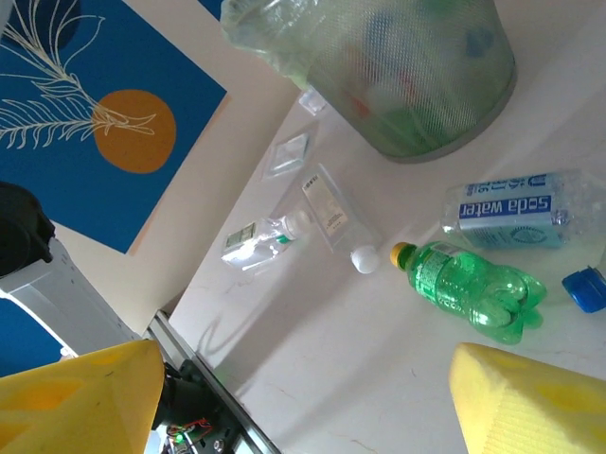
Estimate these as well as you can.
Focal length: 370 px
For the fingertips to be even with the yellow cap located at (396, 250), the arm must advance 11.5 inches.
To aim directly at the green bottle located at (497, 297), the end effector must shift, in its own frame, down.
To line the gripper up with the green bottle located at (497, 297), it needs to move 6.0 inches to the right.
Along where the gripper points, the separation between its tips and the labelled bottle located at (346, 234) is 13.1 inches.
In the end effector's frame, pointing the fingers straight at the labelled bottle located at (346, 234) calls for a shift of 2.0 inches to the right and 5.5 inches down.
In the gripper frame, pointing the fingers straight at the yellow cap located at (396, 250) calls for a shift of 4.0 inches to the right and 5.4 inches down.
